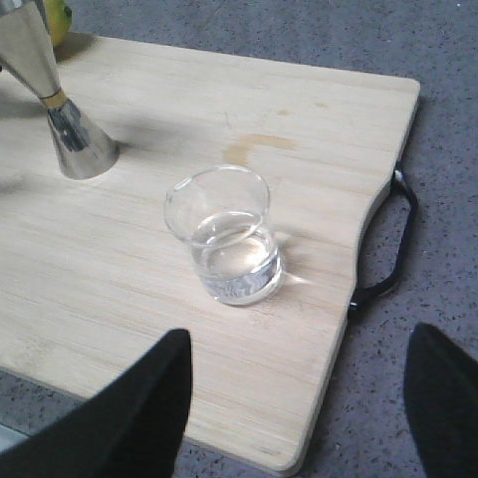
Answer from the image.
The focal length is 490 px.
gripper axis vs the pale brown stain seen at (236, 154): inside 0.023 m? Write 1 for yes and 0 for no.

0

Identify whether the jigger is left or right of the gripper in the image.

left

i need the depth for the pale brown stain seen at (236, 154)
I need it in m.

0.330 m

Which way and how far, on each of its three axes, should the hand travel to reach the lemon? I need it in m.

left: 0.194 m, then up: 0.091 m, then forward: 0.339 m

